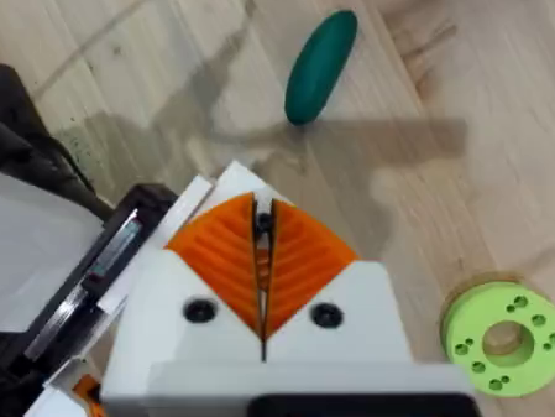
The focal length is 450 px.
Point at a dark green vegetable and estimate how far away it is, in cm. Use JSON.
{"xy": [323, 58], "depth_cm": 31.9}
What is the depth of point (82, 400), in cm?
21.3
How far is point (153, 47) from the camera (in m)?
0.37
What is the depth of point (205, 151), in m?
0.38
